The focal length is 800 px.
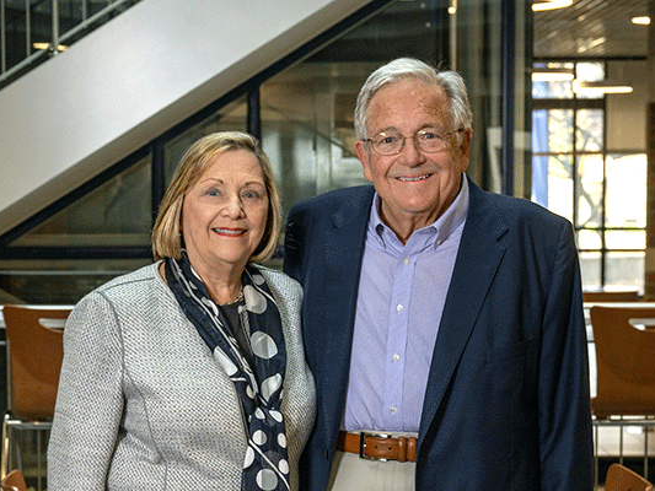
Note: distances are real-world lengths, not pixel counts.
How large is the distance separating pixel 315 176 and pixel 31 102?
186 cm

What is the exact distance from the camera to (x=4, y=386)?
5.07m

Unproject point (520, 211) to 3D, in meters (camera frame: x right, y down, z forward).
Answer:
(0.46, -0.08, 1.88)

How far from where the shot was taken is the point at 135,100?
4447mm

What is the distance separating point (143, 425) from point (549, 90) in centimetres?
507

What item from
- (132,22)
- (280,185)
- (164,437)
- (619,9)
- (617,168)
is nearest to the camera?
(164,437)

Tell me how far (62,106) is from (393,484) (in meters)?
3.31

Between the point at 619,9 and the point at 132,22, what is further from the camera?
the point at 619,9

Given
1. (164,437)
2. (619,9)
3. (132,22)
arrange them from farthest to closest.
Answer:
(619,9) → (132,22) → (164,437)

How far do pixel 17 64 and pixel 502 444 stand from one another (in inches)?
158

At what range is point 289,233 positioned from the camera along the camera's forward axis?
87.2 inches

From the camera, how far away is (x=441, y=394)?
1.72 meters

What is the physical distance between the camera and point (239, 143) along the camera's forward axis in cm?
184

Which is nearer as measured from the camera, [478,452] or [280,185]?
[478,452]

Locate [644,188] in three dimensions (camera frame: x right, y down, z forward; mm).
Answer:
(3118, -562, 7820)

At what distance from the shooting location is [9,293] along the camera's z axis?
5.33m

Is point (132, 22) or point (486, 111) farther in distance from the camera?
point (486, 111)

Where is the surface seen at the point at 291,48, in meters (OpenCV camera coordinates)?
(-0.23, -1.29, 5.26)

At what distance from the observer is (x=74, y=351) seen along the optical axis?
1.69 m

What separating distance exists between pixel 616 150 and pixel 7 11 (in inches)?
215

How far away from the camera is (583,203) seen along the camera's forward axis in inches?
264

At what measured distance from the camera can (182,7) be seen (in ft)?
14.5

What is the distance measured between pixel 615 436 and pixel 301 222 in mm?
3956
